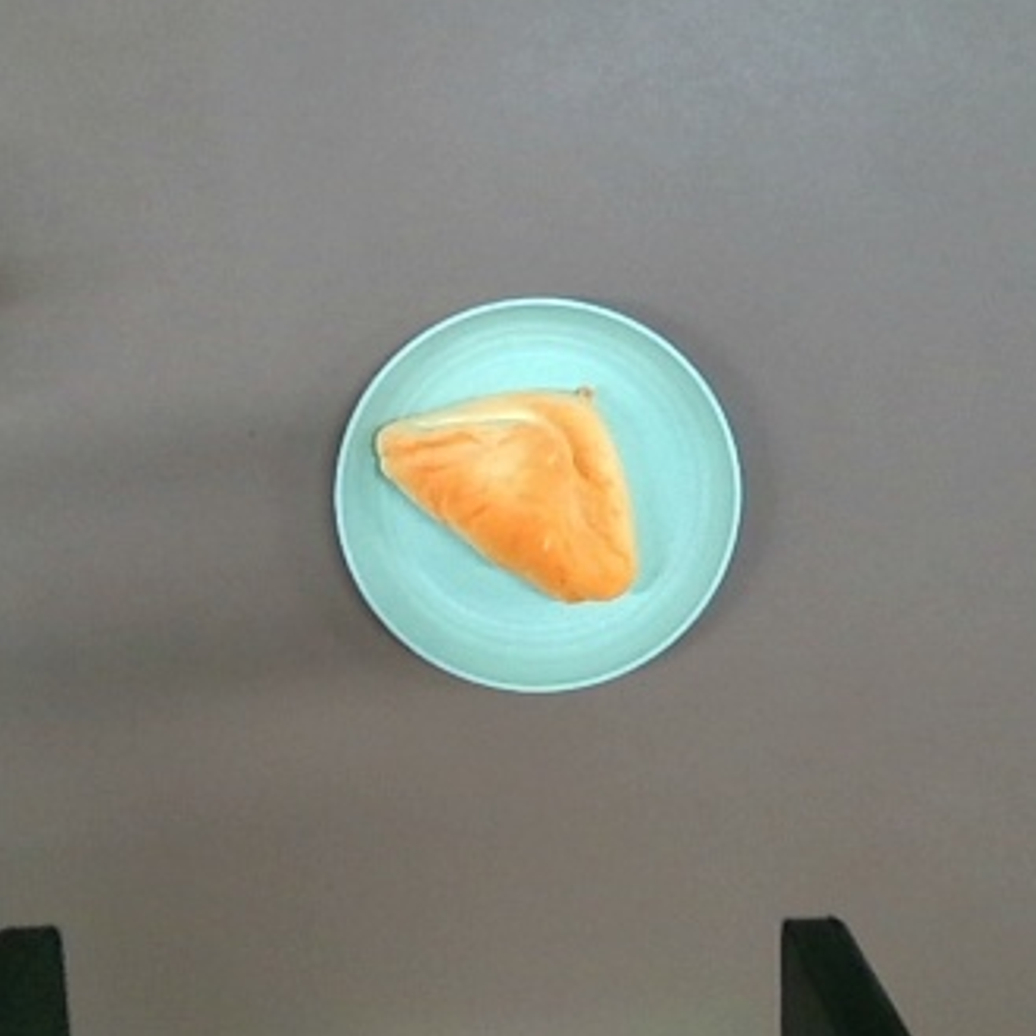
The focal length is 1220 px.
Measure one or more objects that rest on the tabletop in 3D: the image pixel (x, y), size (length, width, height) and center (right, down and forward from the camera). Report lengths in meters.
light green plate: [432, 593]; [0.196, 0.193, 0.020]; [0.010, -0.009, 0.609] m

